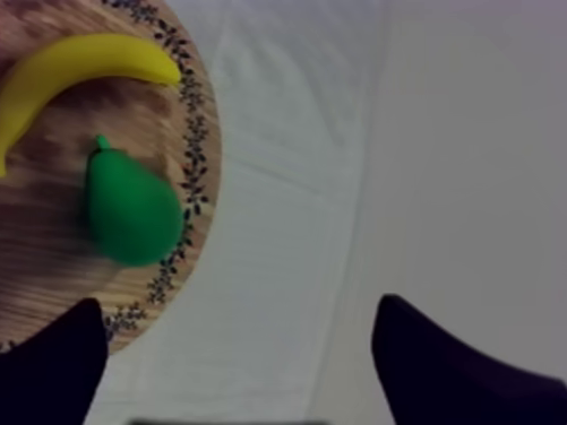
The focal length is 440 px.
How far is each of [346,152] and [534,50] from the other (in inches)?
9.48

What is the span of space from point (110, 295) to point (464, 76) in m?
0.409

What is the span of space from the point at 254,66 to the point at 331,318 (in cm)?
28.4

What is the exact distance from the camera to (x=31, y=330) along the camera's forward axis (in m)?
0.252

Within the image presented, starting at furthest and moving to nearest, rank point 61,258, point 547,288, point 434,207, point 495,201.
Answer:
1. point 434,207
2. point 495,201
3. point 547,288
4. point 61,258

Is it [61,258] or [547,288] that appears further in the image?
[547,288]

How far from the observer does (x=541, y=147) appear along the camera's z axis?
0.380 meters

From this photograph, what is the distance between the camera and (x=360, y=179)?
497 millimetres

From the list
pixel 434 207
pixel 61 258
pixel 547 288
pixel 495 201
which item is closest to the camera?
pixel 61 258

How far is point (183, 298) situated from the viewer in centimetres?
34.9

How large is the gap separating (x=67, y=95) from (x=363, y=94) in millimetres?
329

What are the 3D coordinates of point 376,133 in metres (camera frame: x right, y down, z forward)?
(0.108, -0.091, 0.498)

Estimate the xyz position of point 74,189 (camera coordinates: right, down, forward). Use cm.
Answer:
(-14.1, -1.6, 27.4)

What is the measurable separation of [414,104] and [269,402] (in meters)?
0.363

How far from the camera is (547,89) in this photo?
0.379 m

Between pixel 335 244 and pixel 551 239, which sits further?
pixel 335 244

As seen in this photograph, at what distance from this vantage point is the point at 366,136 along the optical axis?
497 mm

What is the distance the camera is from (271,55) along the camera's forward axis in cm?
38.5

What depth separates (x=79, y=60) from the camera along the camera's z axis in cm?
23.7

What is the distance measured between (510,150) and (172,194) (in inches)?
12.98

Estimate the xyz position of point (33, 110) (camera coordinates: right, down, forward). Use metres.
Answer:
(-0.149, -0.062, 0.228)

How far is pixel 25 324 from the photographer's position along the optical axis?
0.249 metres

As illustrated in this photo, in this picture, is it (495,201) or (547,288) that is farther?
(495,201)
